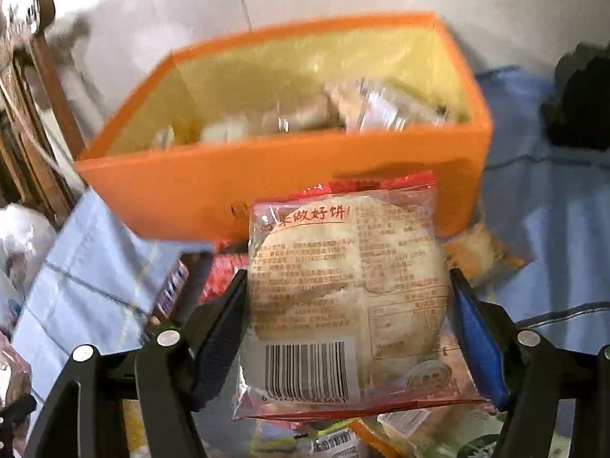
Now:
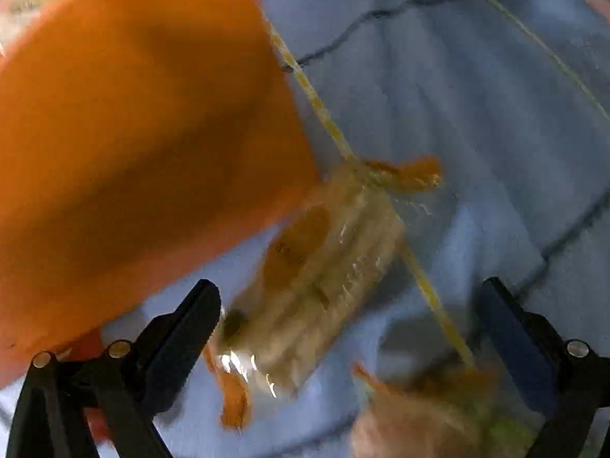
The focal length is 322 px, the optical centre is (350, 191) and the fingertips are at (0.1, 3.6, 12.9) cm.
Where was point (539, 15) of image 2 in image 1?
out of view
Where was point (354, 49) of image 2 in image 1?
[508, 174]
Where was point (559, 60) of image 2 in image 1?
out of view
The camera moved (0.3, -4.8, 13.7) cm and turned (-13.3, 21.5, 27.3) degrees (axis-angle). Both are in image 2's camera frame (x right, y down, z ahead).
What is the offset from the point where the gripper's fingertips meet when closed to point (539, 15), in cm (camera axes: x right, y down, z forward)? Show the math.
In image 1: out of view, so can't triangulate
Depth ~ 17.8 cm
Right of the camera ~ 13.8 cm
Down from the camera ~ -12.8 cm
From the fingertips = (right, down, depth) - fingertips = (13.8, -12.8, 17.8) - (0.1, 3.6, 12.9) = (13.7, -16.4, 4.9) cm
Between the fingers? no
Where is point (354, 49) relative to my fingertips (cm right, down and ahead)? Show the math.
In image 1: (508, 174)
Lens distortion: too large to triangulate
Depth ~ 16.7 cm
Right of the camera ~ 0.2 cm
Down from the camera ~ -7.9 cm
From the fingertips = (right, down, depth) - fingertips = (0.2, -7.9, 16.7) - (0.1, 3.6, 12.9) = (0.1, -11.5, 3.8) cm
Between the fingers? no
